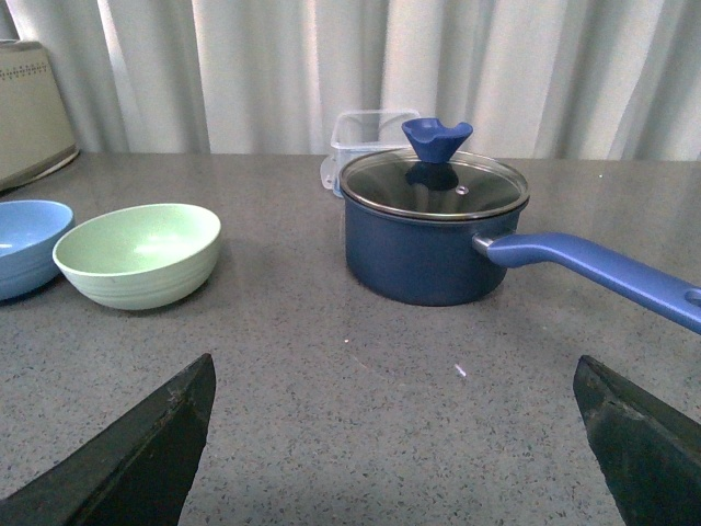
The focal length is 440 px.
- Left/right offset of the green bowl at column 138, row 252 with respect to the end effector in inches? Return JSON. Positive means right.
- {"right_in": -9}
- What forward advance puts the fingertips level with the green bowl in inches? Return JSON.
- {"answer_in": 12}
